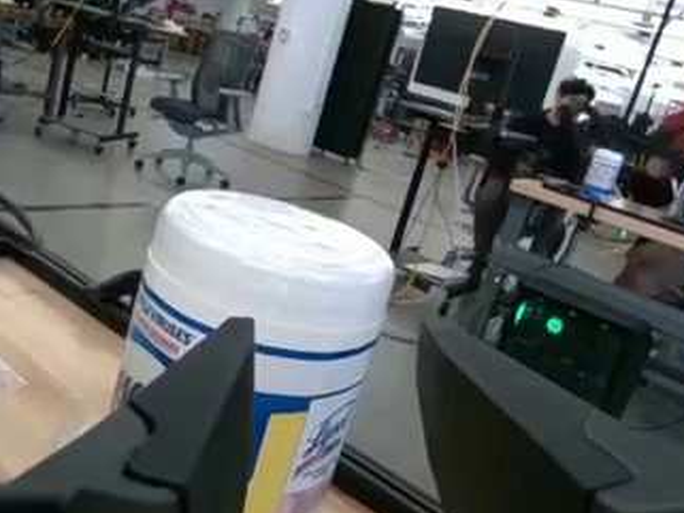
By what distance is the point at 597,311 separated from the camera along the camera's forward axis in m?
2.780

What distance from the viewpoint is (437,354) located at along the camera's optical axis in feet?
0.313

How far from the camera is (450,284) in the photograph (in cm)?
378.9

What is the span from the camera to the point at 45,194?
3.761m

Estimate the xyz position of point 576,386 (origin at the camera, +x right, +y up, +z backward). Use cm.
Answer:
(90.3, -50.3, -282.6)

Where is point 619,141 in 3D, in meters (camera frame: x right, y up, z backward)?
(1.186, 0.502, -3.106)

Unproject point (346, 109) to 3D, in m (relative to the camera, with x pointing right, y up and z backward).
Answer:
(0.026, 1.319, -6.188)

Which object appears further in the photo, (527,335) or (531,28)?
(531,28)

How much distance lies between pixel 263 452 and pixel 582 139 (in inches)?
123.47

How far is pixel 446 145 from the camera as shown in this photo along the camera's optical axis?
3711mm

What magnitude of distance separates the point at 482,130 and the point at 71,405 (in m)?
3.196

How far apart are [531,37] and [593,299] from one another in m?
1.409

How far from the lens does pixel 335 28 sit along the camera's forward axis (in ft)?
19.188

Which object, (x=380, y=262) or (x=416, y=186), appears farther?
(x=416, y=186)

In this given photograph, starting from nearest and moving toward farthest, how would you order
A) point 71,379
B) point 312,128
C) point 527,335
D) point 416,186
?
point 71,379 < point 527,335 < point 416,186 < point 312,128

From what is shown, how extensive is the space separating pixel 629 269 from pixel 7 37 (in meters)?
4.712

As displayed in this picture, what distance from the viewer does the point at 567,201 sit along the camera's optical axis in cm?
287.3

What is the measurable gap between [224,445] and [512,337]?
117.25 inches

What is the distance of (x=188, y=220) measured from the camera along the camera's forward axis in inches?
10.78

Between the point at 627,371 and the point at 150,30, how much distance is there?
410.0 cm

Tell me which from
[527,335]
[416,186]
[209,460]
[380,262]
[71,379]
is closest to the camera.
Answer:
[209,460]

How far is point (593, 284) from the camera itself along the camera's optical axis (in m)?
2.981

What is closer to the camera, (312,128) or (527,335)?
(527,335)
